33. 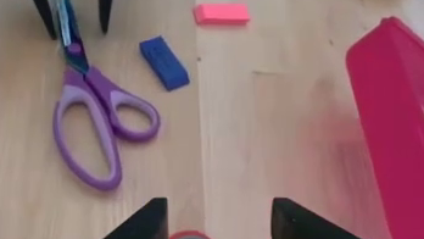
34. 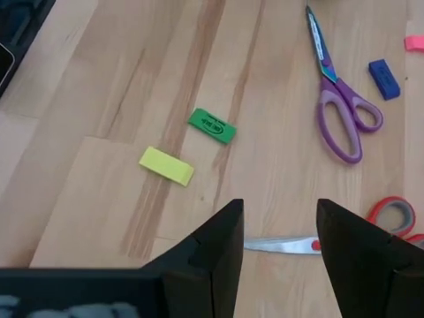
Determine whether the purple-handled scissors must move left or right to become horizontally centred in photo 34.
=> left
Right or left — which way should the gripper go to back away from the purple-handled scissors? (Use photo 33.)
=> right
